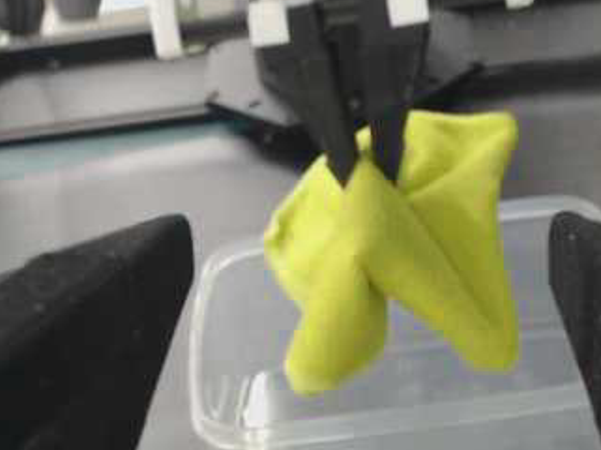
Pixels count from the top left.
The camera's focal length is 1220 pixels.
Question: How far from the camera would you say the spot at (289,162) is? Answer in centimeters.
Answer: The spot at (289,162) sits about 78.3 cm away.

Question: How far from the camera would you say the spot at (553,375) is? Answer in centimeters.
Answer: The spot at (553,375) sits about 58.8 cm away.

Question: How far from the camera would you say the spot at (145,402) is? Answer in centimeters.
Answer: The spot at (145,402) sits about 14.0 cm away.

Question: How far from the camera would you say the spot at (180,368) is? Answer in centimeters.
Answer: The spot at (180,368) sits about 64.0 cm away.

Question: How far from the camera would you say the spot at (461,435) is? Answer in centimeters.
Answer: The spot at (461,435) sits about 47.8 cm away.

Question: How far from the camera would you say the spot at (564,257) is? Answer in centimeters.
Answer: The spot at (564,257) sits about 14.6 cm away.

